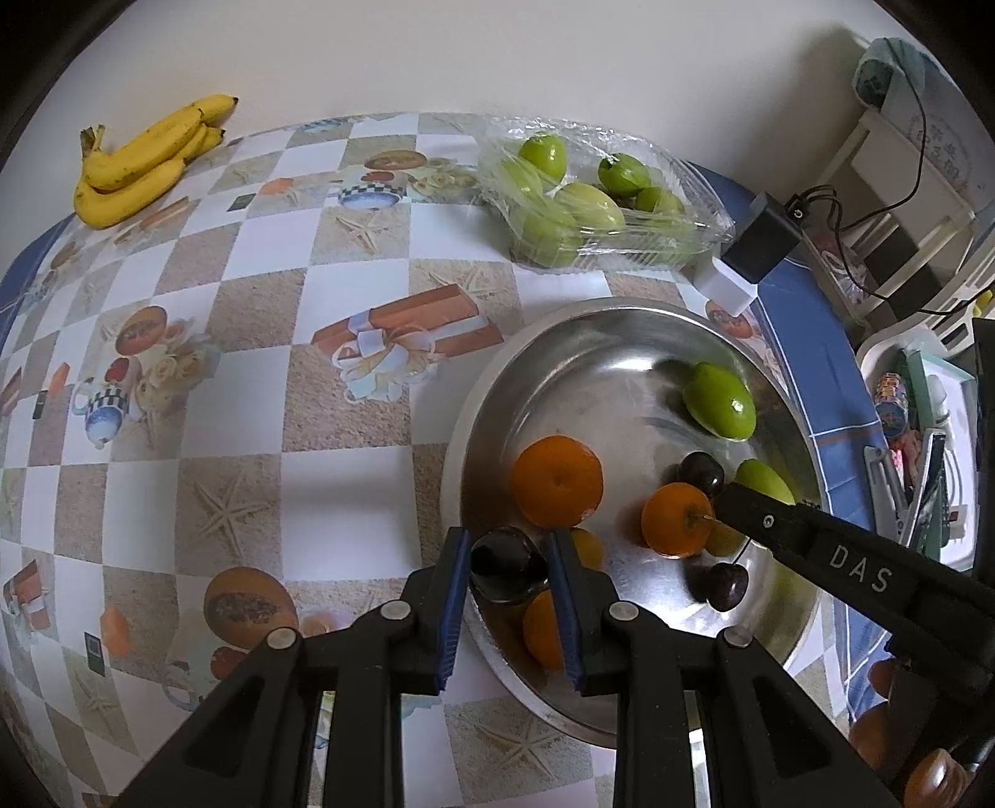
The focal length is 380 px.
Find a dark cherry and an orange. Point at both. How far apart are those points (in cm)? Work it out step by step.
Dark cherry: at (727, 579), depth: about 16.5 cm
Orange: at (558, 483), depth: about 15.3 cm
Difference in the image plane: about 11.0 cm
Depth difference = 16.5 - 15.3 = 1.2 cm
Total distance = sqrt(difference in the image plane^2 + depth difference^2) = sqrt(11.0^2 + 1.2^2) = 11.1 cm
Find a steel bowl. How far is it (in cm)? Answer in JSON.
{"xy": [599, 371], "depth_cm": 21.0}
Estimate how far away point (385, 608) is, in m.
0.077
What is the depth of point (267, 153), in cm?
24.1
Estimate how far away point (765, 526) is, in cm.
12.6
